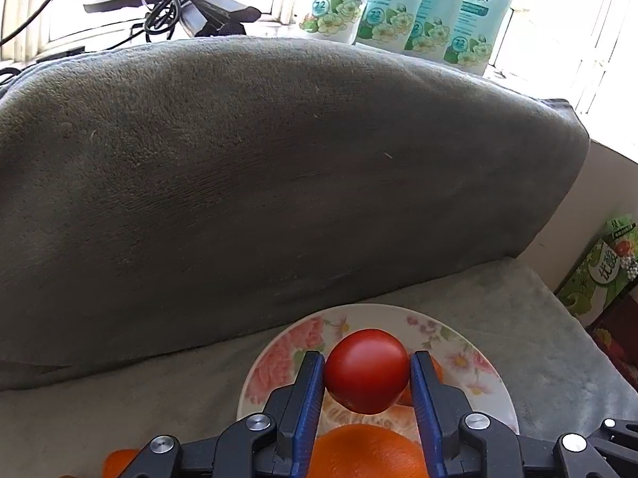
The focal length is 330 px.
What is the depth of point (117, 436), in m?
0.145
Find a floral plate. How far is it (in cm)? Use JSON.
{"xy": [273, 375], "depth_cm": 18.8}
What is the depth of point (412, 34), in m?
0.312
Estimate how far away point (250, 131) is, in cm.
12.8
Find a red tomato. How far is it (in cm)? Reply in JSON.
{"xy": [366, 371], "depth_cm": 10.8}
